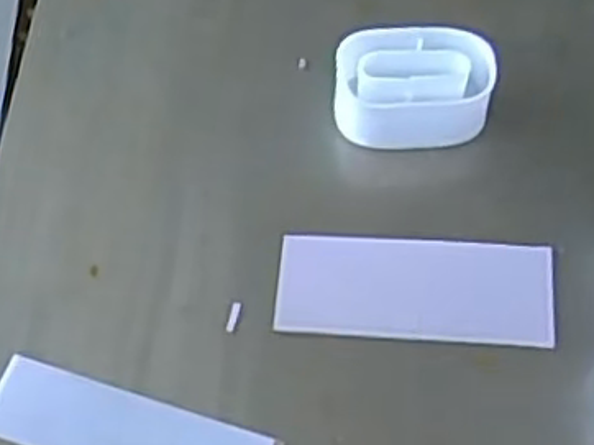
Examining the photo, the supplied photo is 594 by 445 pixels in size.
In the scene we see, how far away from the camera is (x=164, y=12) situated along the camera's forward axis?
63.1cm

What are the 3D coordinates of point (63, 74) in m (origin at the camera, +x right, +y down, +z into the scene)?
(-0.131, -0.084, 0.615)

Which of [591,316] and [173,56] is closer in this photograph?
[591,316]

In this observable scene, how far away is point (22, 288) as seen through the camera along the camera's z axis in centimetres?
54.3

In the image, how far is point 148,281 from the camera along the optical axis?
54.9cm

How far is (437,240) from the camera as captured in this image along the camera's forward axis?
1.834ft

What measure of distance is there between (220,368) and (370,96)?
16.0 cm

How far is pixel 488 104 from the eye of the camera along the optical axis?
57.6 centimetres

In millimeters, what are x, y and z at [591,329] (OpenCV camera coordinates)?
(150, 55, 541)

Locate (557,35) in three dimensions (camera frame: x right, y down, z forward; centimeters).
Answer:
(15.1, -10.9, 61.1)

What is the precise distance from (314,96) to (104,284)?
0.16 meters

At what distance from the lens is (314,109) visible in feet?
1.98

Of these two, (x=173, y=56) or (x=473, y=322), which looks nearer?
(x=473, y=322)

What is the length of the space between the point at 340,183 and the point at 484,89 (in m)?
0.09

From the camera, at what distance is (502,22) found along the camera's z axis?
0.62 m

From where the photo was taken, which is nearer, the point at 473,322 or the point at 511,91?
the point at 473,322

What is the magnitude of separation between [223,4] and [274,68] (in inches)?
2.06

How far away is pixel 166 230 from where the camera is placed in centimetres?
56.4

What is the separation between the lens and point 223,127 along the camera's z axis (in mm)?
600

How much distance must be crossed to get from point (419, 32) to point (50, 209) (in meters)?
0.21
